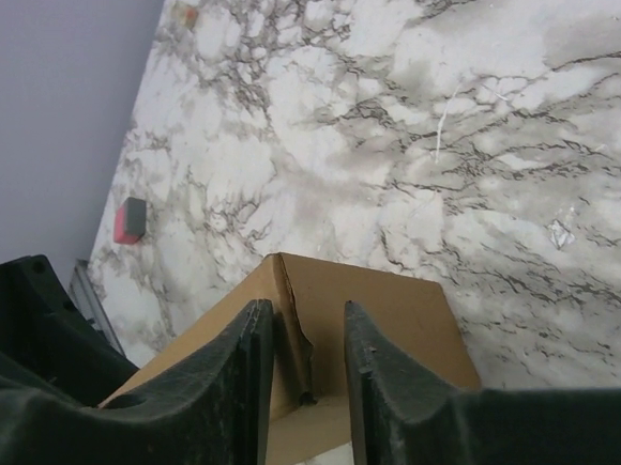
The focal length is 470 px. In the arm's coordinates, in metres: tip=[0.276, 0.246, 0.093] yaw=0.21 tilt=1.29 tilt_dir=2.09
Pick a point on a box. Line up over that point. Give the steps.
Box: at (308, 285)
Going straight down, the gripper lands at: (314, 311)
Offset right in the image ~ -0.003 m
Offset up in the image ~ 0.009 m
Image right, in the arm's axes = (cos(yaw), sin(yaw)) = (cos(0.21), sin(0.21)) = (0.978, 0.208)
Image up, in the arm's axes = (-sin(yaw), cos(yaw)) = (-0.208, 0.978)
Move = offset right * image right + offset up * image up = -0.003 * (0.978, 0.208) + 0.009 * (-0.208, 0.978) = (-0.005, 0.008) m
Target = tip + move = (0.276, 0.246) + (-0.005, 0.008) = (0.271, 0.254) m
Length of the move = sqrt((-0.005)**2 + 0.008**2) = 0.009 m
Lined up before moving (within 0.02 m)? 0.009 < 0.02, so yes
